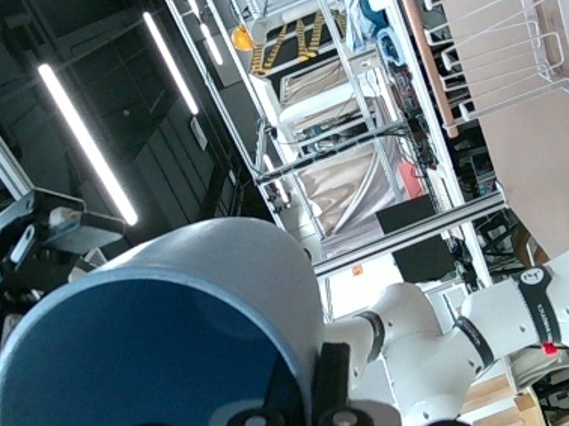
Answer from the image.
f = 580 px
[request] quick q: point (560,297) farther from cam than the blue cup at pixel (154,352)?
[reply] yes
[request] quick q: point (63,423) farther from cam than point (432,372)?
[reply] no
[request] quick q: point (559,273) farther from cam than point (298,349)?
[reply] yes
